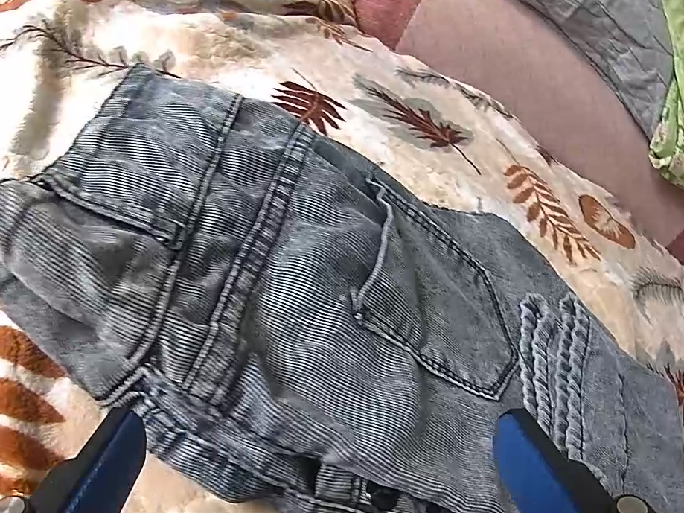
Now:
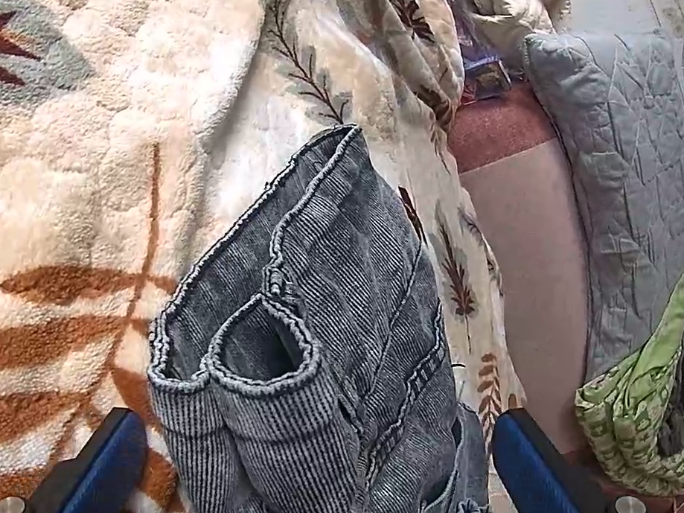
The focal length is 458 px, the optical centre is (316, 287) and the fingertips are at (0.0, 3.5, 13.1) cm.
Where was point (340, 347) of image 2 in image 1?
[130, 192]
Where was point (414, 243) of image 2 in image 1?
[224, 98]
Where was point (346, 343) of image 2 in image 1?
[138, 187]
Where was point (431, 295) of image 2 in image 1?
[282, 125]
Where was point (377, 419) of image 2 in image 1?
[222, 232]
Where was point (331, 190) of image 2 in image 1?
[111, 111]
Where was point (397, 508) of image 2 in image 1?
[299, 302]
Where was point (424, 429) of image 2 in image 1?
[311, 223]
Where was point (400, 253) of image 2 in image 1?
[203, 110]
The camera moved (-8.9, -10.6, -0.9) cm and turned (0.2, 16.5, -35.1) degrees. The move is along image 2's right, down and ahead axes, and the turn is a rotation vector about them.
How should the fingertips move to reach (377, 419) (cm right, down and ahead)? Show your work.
Same point in image 1: (222, 232)
Lens distortion: small
Corrected for the turn = (222, 232) rotated by (-0.2, -16.5, 35.1) degrees = (136, 139)
Shift in y = 139 - 419 = -280 px
Pixels from centre = 139 - 287 = -148 px
Depth = (focal length · move down - pixels from centre · move ahead) / shift = (458 · (-10.6) - (-148) · (-0.9)) / (-280) = (-4854.8 - 133.2) / (-280) = -4988 / (-280) = 17.8 cm
Right of the camera ≈ 2.5 cm
Down from the camera ≈ 5.3 cm
From the fingertips = (right, down, depth) - fingertips = (2.5, 5.3, 17.8) - (0.0, 3.5, 13.1) = (2.5, 1.8, 4.7) cm
Would closing now pinch that exact spot? no
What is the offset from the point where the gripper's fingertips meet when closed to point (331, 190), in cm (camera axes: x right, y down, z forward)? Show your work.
Same point in image 1: (111, 111)
Lens distortion: too large to triangulate
Depth ≈ 17.6 cm
Right of the camera = (x - centre x) · depth / focal length = (331 - 316) · 17.6 / 458 = 0.6 cm
Down from the camera = (y - centre y) · depth / focal length = (190 - 287) · 17.6 / 458 = -3.7 cm
From the fingertips = (right, down, depth) - fingertips = (0.6, -3.7, 17.6) - (0.0, 3.5, 13.1) = (0.6, -7.2, 4.5) cm
Would closing now pinch that exact spot? no
